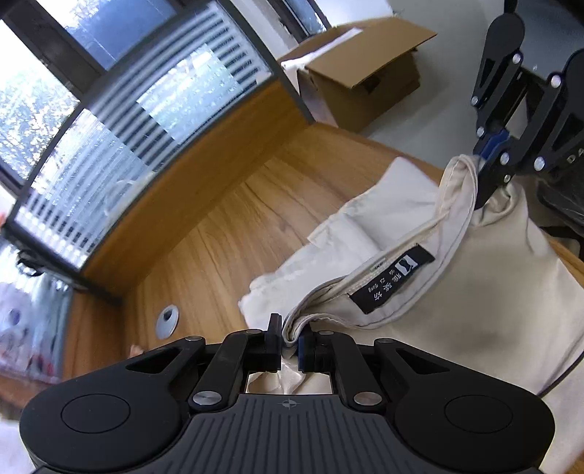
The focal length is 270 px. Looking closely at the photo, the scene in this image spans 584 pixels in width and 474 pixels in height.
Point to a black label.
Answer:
(392, 279)

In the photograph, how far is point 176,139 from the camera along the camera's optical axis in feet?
1.458

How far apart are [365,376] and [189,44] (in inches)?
20.69

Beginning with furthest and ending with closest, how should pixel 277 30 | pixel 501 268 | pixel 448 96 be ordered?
pixel 277 30, pixel 448 96, pixel 501 268

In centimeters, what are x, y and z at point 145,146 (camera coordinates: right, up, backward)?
(-26.4, 19.1, -42.6)

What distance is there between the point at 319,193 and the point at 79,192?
0.452m

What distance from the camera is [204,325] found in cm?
37.2

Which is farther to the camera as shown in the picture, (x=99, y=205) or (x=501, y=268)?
(x=99, y=205)

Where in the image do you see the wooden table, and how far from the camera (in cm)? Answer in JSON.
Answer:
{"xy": [226, 237], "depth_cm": 46.0}

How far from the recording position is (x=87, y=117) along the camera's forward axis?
1.116 ft

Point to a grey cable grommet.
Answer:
[168, 319]

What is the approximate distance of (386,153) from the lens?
1.193ft

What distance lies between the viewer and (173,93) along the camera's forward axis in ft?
1.294

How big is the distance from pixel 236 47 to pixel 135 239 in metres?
0.427

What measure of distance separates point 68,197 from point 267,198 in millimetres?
400

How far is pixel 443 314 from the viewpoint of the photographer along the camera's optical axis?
0.680 feet

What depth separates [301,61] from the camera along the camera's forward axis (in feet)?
1.590

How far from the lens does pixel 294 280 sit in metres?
0.319

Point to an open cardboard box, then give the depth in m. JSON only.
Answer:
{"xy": [361, 77], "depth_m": 0.416}

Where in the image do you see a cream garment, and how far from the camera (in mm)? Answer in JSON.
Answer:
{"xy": [475, 292], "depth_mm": 199}

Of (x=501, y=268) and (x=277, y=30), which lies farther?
(x=277, y=30)

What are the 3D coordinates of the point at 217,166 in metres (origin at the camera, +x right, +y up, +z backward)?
(-0.138, 0.163, -0.501)
